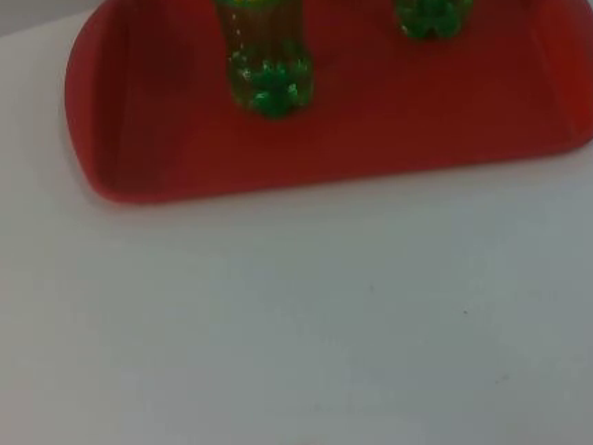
For this image, determine the depth of pixel 412,303. Use m. Reply in plain English.
Answer:
I'd estimate 0.497 meters.
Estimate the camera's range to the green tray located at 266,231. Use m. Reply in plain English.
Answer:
I can't tell, because I don't see any green tray.
Locate the tray and estimate the distance from the camera (m).
Answer:
355,127, 0.606 meters
